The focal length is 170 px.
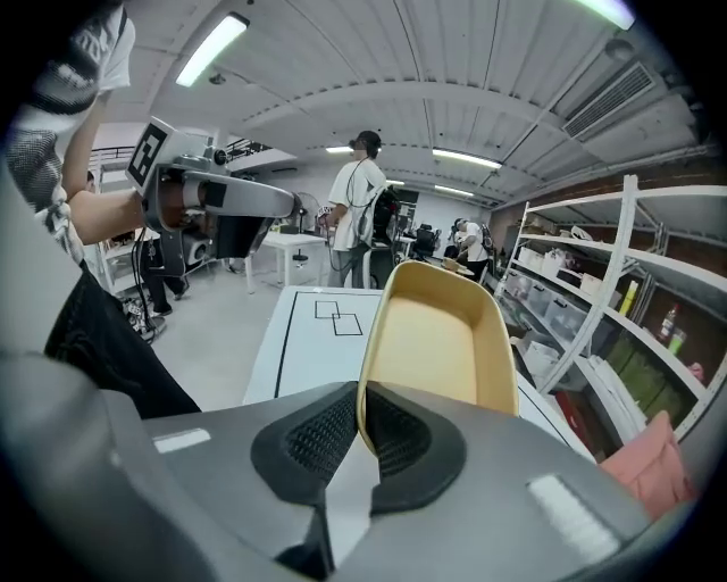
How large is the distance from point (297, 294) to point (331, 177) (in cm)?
522.9

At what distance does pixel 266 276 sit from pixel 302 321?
102.36 inches

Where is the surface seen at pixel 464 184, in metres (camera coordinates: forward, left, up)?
(4.428, -3.126, 3.395)

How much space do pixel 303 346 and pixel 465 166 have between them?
502.6 centimetres

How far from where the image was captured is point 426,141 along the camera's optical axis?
2.682 metres

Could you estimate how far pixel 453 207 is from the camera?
483.9cm

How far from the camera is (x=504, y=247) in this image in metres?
3.341

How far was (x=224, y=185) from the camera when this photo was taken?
0.103m

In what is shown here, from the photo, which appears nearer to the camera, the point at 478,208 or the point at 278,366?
the point at 278,366

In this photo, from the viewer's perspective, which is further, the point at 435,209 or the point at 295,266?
the point at 435,209

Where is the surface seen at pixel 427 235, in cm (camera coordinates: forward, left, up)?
(451.4, -177.1, 159.5)

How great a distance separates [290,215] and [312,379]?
0.864ft

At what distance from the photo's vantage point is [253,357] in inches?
46.58

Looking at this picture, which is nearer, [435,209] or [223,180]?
[223,180]

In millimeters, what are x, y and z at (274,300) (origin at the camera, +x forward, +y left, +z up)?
(1983, 1110, -95)

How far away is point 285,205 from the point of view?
0.131 metres

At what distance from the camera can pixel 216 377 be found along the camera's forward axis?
92.1cm

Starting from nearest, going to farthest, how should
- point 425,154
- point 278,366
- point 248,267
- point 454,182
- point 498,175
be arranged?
1. point 278,366
2. point 248,267
3. point 498,175
4. point 425,154
5. point 454,182

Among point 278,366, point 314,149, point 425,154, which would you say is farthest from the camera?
point 314,149

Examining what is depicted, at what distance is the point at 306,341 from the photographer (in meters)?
0.362

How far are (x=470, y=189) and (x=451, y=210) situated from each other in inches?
37.75

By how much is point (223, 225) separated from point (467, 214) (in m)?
6.311

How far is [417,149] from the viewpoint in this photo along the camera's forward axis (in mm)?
3097
